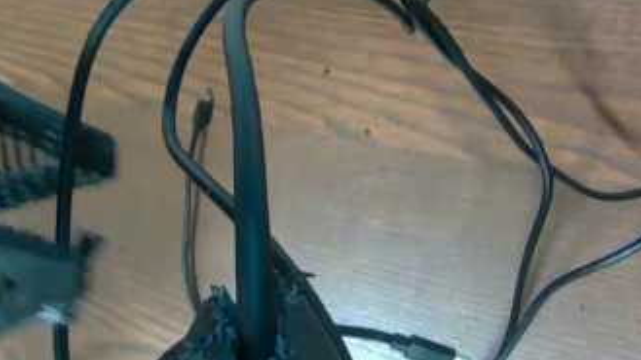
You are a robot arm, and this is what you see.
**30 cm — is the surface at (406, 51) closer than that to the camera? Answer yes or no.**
no

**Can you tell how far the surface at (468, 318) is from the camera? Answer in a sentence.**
The surface at (468, 318) sits about 41.9 cm away.

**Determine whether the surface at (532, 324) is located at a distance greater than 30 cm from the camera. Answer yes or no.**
yes

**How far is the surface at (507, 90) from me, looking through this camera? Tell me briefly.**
Looks like 42.1 cm.

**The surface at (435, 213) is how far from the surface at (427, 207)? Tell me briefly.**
Looks like 0.6 cm.

